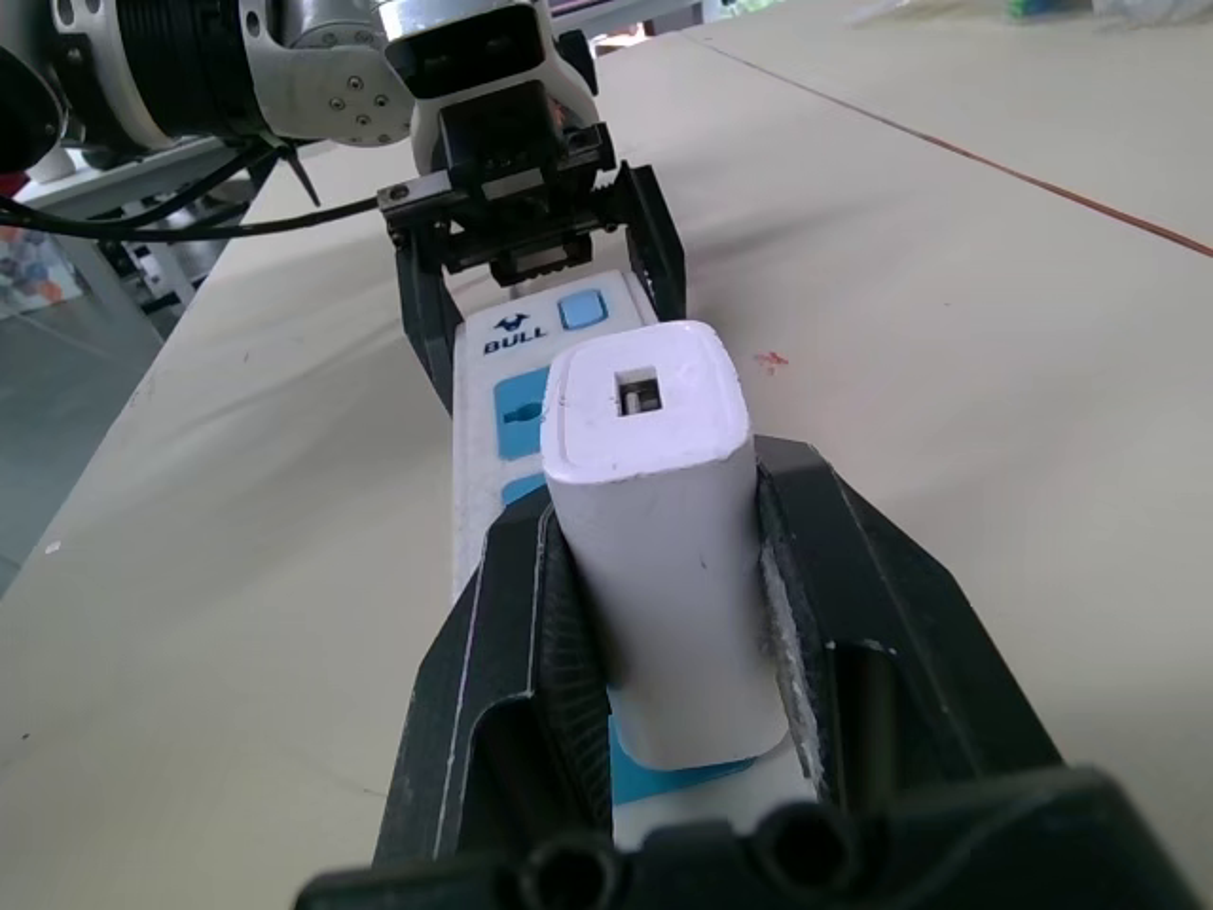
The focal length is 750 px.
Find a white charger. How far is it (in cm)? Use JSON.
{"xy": [647, 444], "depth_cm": 7.6}
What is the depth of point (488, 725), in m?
0.063
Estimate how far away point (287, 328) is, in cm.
36.6
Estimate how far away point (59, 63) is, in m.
0.250
